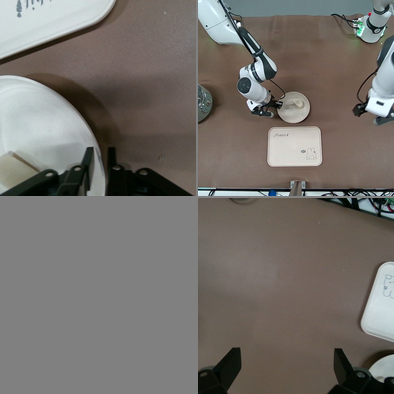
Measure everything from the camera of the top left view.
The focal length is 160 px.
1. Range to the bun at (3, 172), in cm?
It's about 18.9 cm away.
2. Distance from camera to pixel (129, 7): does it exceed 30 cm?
No.
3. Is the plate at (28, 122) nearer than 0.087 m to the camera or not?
No.
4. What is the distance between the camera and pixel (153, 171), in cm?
The camera is 10.8 cm from pixel (153, 171).
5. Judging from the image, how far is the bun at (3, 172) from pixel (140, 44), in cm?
Somewhere around 20.4 cm.
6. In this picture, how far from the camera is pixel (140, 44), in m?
Roughly 0.138 m.
